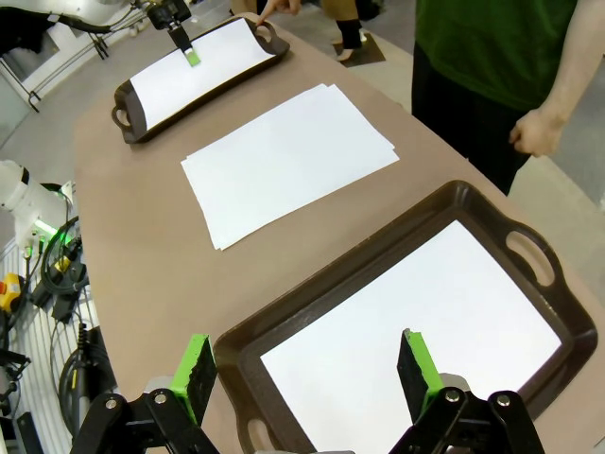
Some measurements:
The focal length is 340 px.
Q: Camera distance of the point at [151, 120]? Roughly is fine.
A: 26 inches
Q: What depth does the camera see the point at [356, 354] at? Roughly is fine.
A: 14 inches
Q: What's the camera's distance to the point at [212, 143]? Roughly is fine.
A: 23 inches
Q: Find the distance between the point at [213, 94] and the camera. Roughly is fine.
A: 25 inches
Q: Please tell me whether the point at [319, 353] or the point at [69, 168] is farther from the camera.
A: the point at [69, 168]
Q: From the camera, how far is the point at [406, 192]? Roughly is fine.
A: 18 inches
